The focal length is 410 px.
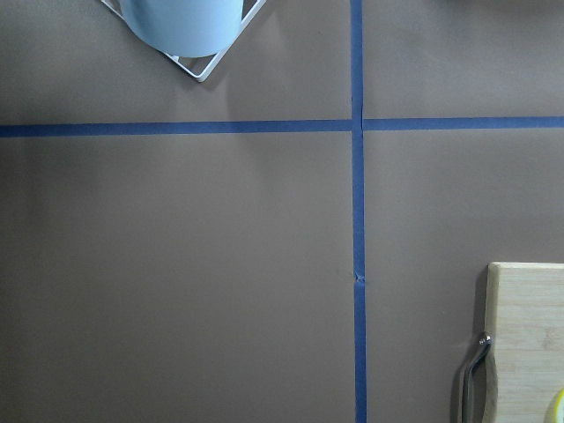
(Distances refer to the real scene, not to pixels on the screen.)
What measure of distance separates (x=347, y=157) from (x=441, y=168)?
0.273 ft

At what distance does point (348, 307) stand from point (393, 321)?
42 mm

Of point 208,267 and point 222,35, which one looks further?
point 208,267

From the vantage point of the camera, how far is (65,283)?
35.1 cm

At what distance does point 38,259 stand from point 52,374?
0.330 ft

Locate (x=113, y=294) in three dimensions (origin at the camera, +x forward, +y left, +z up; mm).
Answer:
(353, 146, -70)

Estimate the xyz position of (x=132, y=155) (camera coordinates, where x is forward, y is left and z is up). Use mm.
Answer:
(348, 127, 50)

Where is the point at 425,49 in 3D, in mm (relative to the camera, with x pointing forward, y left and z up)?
(351, -122, 141)

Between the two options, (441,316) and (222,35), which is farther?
(441,316)

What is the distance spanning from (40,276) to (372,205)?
292 mm

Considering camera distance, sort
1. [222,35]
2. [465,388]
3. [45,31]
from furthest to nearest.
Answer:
[465,388] > [45,31] > [222,35]

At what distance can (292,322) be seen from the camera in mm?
359

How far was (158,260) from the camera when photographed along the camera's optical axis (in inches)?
13.89

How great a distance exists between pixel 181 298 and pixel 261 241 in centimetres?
8.5

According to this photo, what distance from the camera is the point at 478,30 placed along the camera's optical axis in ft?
1.155

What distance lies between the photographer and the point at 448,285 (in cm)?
36.2

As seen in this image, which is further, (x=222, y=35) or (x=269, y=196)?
(x=269, y=196)

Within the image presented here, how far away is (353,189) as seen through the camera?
35.5cm

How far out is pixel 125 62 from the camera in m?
0.344

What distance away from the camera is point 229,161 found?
35.1cm

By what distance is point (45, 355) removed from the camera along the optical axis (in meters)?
0.353

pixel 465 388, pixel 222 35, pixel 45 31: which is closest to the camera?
pixel 222 35

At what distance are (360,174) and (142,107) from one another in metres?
0.194
